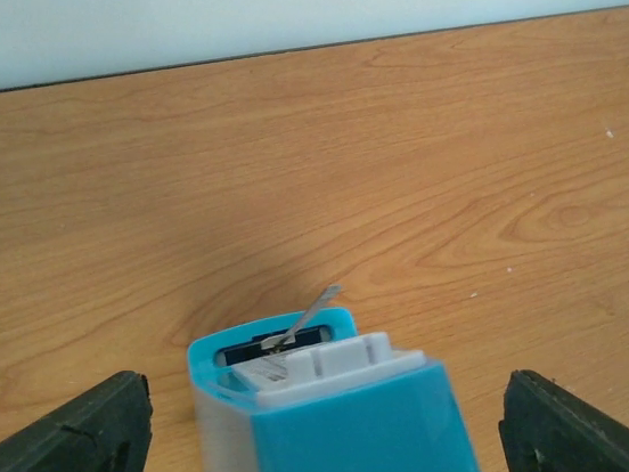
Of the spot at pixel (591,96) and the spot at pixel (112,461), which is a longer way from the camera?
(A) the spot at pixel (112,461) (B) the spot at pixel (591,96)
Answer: (B)
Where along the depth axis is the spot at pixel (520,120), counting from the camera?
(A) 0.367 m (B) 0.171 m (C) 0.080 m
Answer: (A)
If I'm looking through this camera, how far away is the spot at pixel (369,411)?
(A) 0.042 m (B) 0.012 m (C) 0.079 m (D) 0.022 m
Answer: (C)
